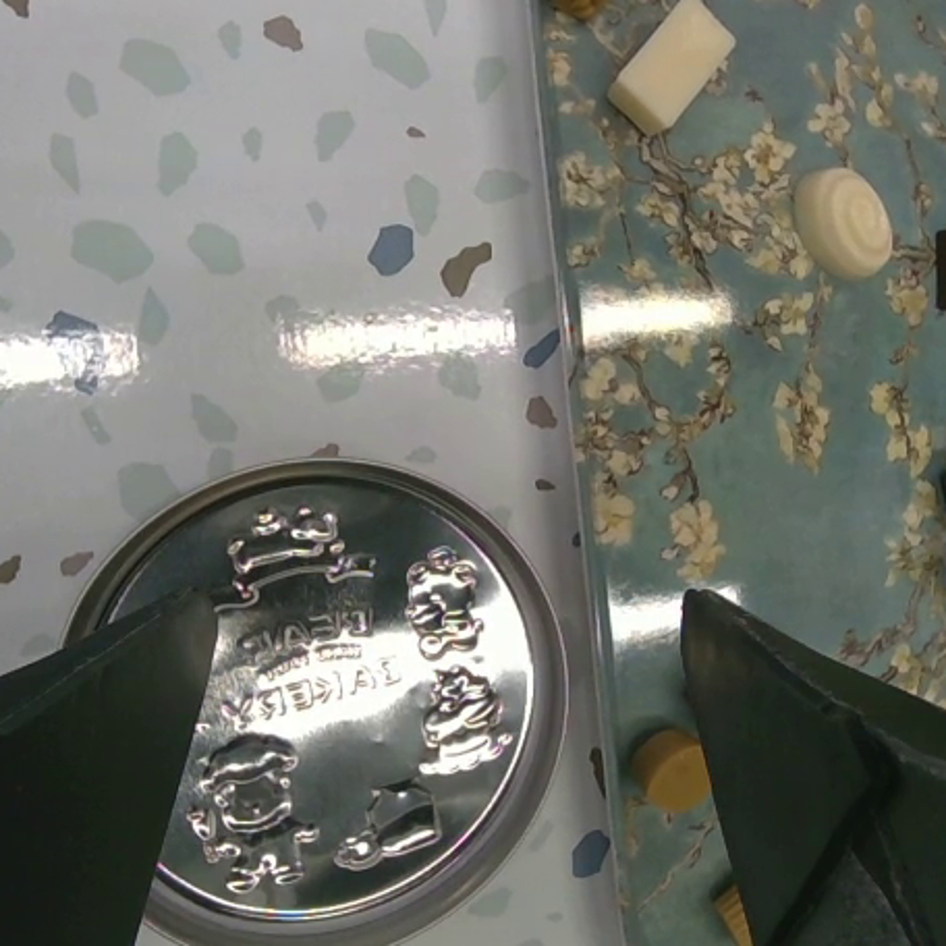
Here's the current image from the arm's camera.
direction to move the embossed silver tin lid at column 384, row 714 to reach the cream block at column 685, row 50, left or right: right
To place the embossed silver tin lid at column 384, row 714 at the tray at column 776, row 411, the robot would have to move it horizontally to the right in the image.
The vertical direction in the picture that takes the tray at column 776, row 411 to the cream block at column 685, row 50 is up.
